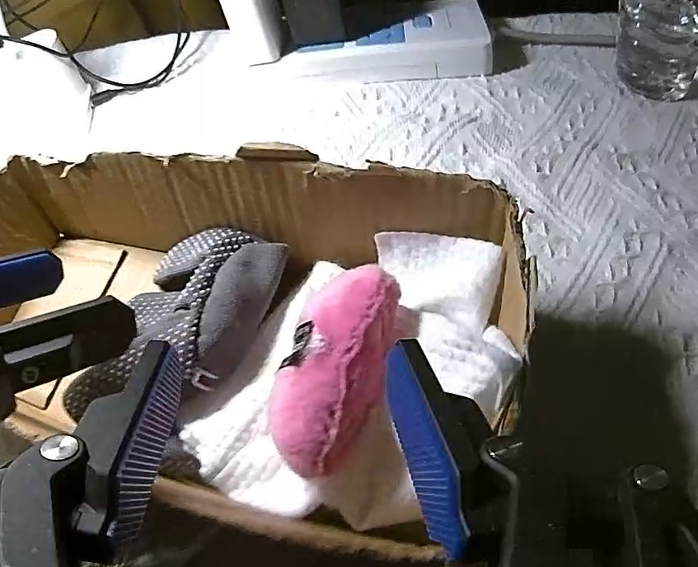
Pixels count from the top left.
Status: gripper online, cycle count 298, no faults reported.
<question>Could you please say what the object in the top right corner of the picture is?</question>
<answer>It is a clear plastic bottle.</answer>
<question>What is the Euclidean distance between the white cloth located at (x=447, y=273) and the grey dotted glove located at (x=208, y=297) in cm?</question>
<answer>10 centimeters</answer>
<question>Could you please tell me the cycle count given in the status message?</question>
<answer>The cycle count is 298.</answer>
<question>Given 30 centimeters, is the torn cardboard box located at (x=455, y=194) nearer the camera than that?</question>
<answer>Yes</answer>
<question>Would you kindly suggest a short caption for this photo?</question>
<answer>Gripper reaching over soft items in a box</answer>
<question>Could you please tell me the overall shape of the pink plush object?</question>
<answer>Elongated and rounded</answer>
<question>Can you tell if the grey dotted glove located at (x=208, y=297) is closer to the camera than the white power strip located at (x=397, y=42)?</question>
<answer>Yes</answer>
